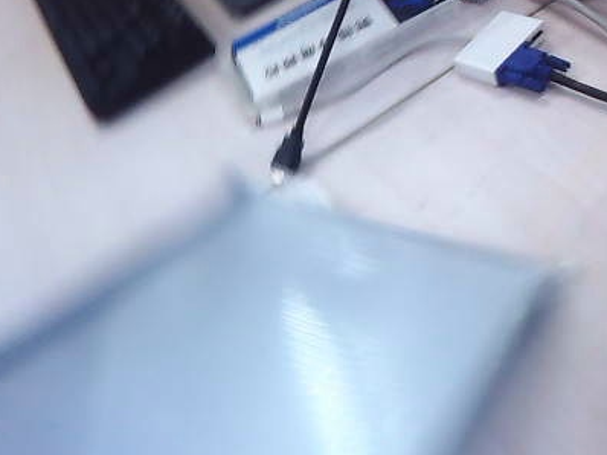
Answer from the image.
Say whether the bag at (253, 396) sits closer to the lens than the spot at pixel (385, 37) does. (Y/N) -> Y
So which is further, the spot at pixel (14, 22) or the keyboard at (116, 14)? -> the spot at pixel (14, 22)
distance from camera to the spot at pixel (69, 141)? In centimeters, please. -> 68.4 centimeters
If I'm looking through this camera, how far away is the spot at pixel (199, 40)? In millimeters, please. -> 673 millimeters
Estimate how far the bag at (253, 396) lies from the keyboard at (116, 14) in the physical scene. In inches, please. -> 18.8 inches
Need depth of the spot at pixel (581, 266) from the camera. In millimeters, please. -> 414 millimeters
